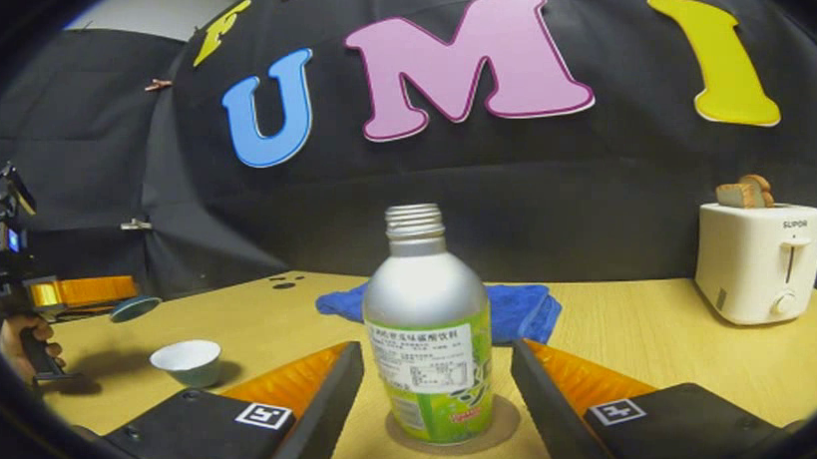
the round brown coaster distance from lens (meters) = 0.186
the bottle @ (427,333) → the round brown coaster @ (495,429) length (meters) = 0.129
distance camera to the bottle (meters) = 0.144
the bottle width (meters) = 0.069
